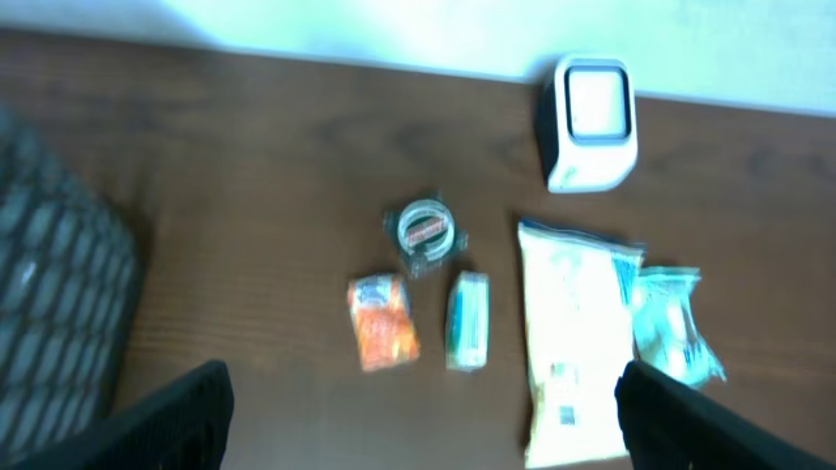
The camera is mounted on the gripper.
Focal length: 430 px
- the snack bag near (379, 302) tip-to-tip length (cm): 9
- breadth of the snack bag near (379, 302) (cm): 5
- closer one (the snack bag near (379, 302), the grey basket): grey basket
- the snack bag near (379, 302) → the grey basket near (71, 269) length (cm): 23
